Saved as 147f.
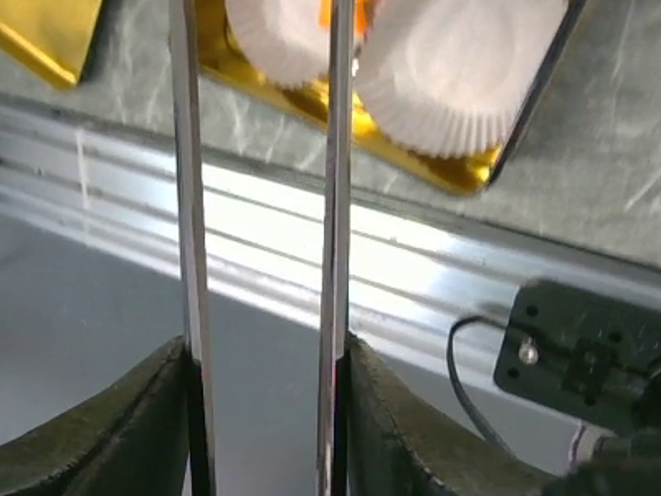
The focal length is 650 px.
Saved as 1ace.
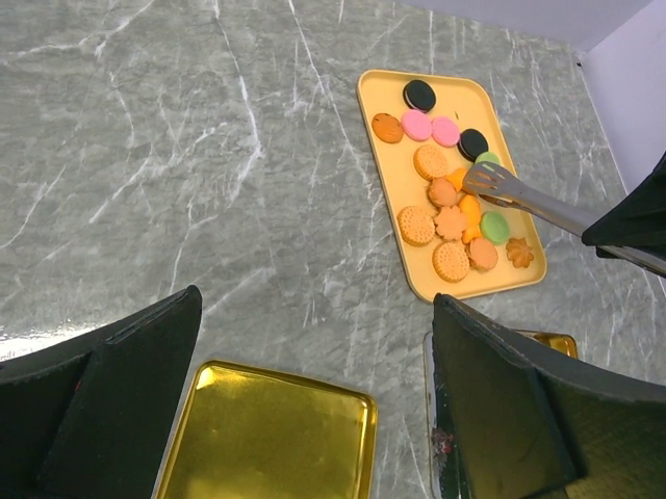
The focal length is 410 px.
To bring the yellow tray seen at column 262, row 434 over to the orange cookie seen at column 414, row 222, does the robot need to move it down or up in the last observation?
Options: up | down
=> up
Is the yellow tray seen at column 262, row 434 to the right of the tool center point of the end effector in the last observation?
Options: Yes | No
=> No
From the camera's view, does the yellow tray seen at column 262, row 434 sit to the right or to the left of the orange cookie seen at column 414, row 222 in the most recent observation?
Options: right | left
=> left
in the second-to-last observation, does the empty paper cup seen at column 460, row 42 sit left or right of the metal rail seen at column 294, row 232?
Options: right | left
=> right
